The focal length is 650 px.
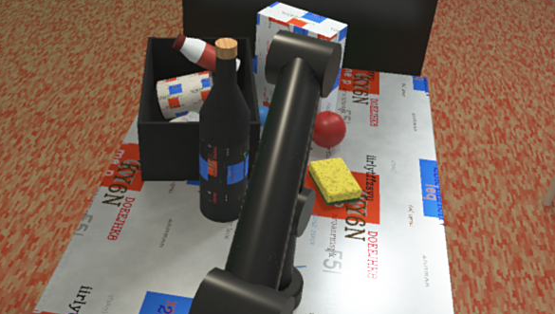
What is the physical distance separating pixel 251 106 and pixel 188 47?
0.167 metres

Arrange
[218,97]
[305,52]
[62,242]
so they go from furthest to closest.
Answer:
[62,242] → [218,97] → [305,52]

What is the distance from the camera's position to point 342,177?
3.654ft

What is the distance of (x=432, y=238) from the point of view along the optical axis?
1047mm

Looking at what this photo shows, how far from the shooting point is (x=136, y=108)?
2880 mm

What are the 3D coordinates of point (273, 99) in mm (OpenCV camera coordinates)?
(-4, -60, 676)

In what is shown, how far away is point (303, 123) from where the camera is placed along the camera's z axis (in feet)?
2.121

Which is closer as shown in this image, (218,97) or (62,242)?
(218,97)

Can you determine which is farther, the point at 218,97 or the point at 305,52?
the point at 218,97

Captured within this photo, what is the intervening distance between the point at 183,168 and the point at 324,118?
0.275 m

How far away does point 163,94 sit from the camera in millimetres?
1202

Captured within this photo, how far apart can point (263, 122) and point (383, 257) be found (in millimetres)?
371

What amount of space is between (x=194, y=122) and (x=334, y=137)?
27.4cm

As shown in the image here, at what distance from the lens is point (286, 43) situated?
0.711 meters

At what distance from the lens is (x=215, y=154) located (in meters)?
0.957

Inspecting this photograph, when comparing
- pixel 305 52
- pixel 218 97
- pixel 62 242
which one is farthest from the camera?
pixel 62 242

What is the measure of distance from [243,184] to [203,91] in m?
0.260

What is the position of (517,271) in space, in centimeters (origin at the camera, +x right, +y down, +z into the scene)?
(80.6, 38.7, 225.4)

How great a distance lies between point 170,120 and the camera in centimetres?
125.3

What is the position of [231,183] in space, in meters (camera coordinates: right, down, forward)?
(-0.071, 0.041, 0.993)

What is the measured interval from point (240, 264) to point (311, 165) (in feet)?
2.016

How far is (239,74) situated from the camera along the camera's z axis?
1.336 m
